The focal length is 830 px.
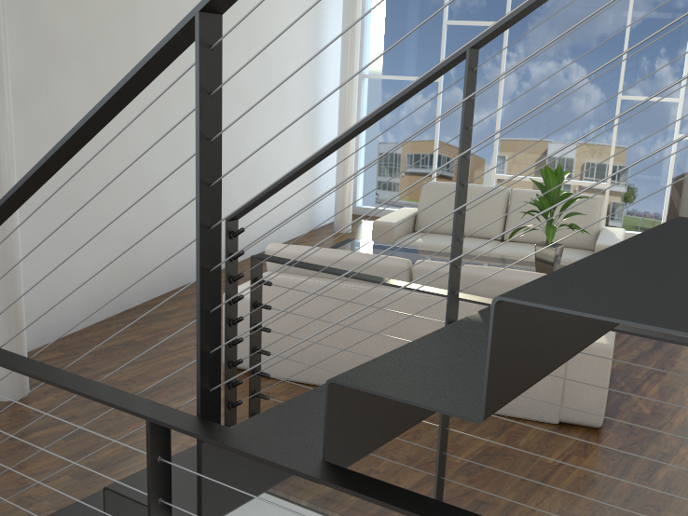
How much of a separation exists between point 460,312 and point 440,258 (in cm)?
155

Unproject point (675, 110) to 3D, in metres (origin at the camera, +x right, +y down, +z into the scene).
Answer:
(2.78, -1.24, 6.94)

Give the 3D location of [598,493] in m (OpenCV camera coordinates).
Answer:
(0.82, 0.76, 2.60)

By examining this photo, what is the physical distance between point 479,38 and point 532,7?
13cm

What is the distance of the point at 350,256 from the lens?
132 inches

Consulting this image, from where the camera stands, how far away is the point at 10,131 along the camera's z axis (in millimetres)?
2999

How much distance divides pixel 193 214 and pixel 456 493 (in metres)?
2.94

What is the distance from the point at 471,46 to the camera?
6.25 feet

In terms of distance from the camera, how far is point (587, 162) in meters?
7.24

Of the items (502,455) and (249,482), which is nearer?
(249,482)

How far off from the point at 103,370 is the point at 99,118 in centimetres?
232

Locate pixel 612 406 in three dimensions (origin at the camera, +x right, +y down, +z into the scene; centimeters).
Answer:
(110, 61, 334)

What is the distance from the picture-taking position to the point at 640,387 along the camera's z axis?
357cm

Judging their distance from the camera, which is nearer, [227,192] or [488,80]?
[227,192]

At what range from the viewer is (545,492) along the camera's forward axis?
8.50 feet

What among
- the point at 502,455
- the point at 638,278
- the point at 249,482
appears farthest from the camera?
the point at 502,455

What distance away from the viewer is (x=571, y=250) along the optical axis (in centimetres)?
543

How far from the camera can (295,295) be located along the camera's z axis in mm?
3386

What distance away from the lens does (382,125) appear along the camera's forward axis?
776 centimetres

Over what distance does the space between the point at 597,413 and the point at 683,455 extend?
1.10 feet

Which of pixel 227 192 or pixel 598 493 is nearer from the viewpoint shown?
pixel 598 493

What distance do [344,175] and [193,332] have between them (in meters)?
3.06

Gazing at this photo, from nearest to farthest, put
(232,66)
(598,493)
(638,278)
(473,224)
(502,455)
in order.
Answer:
(638,278) < (598,493) < (502,455) < (232,66) < (473,224)
